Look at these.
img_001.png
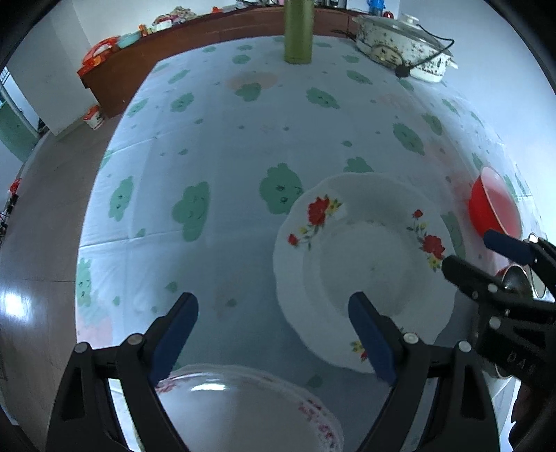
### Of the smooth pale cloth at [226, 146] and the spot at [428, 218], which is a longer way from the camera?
The smooth pale cloth at [226, 146]

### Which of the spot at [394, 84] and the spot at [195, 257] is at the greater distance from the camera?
The spot at [394, 84]

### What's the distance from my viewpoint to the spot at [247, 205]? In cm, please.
Roughly 21.1 cm

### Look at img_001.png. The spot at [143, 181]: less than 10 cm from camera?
No

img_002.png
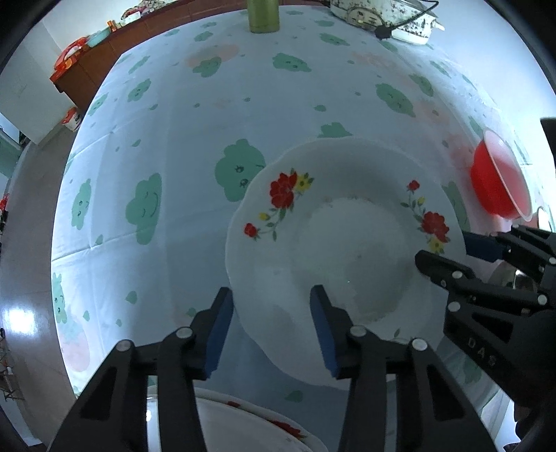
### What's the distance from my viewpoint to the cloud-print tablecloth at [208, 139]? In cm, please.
Roughly 18.5 cm

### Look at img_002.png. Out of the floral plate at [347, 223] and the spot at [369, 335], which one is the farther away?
The floral plate at [347, 223]

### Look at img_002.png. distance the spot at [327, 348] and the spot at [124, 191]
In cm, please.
Roughly 22.3 cm

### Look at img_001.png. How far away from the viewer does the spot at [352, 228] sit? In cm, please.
Roughly 19.6 cm

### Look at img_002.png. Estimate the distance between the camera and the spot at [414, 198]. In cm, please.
Roughly 13.9 cm

